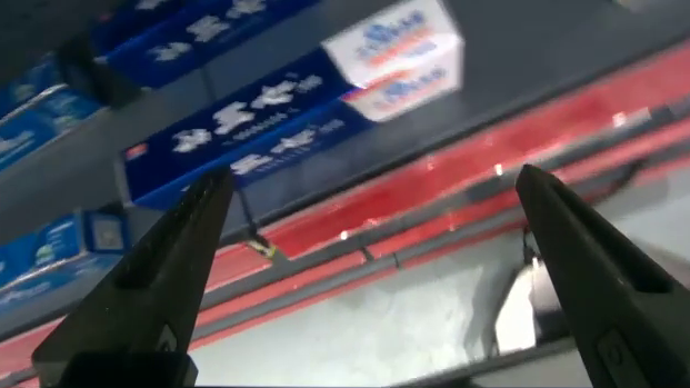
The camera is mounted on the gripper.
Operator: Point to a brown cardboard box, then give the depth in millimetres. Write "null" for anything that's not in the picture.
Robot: null
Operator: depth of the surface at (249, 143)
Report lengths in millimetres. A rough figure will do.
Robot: Approximately 222 mm
